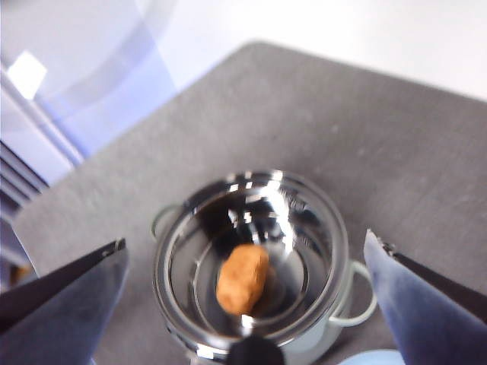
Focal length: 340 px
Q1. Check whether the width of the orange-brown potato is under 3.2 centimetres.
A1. no

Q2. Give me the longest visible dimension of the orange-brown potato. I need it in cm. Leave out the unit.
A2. 8.8

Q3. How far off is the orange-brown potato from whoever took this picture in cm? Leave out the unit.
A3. 42.5

